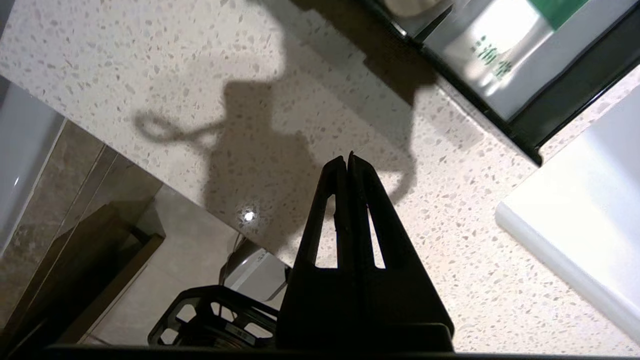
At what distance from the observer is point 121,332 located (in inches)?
64.69

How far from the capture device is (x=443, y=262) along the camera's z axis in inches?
9.86

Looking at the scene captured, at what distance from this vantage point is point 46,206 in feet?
1.74

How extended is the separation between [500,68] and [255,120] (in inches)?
5.72

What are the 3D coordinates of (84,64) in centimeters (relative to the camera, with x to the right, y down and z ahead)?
(-14.8, -7.5, 20.2)

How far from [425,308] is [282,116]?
0.531 ft

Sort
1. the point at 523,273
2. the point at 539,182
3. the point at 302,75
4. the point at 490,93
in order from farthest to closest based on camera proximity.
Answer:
the point at 539,182
the point at 523,273
the point at 302,75
the point at 490,93

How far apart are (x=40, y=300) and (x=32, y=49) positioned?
2.755 ft

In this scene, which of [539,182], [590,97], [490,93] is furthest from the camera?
[539,182]

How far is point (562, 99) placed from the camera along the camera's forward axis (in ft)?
0.53

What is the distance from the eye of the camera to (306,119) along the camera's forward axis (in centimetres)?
21.0

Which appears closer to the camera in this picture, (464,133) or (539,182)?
(464,133)

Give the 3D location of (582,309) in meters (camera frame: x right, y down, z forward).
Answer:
(0.214, 0.102, 0.263)

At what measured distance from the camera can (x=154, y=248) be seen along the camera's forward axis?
1.32m

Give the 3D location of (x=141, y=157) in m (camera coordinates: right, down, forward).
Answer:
(-0.126, -0.019, 0.226)

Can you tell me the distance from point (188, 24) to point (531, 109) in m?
0.20

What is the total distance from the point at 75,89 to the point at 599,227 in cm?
53.9

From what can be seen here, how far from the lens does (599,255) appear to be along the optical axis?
0.40 metres

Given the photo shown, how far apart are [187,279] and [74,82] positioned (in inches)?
56.49

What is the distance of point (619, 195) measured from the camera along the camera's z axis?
378mm

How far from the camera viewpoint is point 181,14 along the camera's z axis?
18.8 cm

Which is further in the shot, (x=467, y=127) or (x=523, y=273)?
(x=523, y=273)
